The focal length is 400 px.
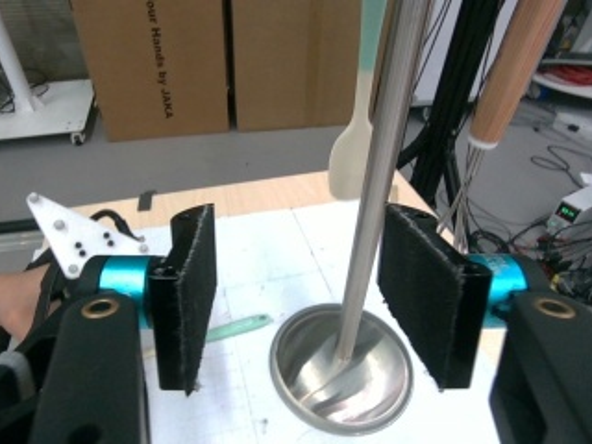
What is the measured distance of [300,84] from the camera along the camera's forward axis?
76.87 inches

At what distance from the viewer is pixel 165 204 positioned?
0.637 metres

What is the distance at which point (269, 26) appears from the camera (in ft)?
5.733

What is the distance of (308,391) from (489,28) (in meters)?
1.244

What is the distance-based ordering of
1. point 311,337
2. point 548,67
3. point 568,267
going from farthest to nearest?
point 548,67
point 568,267
point 311,337

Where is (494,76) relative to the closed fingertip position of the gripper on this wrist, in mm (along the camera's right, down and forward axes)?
(107, -84, 111)

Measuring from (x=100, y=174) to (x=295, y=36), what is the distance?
3.496 feet

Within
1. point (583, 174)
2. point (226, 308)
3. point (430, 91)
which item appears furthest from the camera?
point (430, 91)

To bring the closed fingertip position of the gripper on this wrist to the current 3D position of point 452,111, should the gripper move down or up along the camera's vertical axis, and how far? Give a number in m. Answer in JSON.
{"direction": "up", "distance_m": 0.376}

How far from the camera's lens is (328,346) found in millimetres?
437

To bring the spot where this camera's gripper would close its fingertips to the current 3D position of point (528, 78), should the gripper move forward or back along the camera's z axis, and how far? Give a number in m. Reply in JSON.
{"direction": "forward", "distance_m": 0.107}

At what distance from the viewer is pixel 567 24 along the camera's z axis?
2.428 meters

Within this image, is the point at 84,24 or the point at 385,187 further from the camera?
the point at 84,24

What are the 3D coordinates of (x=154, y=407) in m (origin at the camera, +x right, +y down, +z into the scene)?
(-0.138, 0.181, 0.379)

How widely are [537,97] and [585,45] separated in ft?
1.274

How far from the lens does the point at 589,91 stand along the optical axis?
7.378 ft

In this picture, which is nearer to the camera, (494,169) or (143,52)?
(143,52)

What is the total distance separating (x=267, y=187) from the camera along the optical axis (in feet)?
2.237

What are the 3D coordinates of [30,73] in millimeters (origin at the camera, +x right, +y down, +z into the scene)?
(-1597, -899, 2263)

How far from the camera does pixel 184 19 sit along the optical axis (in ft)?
5.450

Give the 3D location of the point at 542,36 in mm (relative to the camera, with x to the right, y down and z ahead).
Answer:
(118, -89, 204)

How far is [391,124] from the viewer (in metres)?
0.247

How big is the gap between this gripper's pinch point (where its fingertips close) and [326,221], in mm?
489

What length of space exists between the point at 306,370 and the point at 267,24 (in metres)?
1.673

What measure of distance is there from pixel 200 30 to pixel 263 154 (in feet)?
1.984

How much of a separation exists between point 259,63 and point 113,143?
81.4cm

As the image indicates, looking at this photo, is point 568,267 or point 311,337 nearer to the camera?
point 311,337
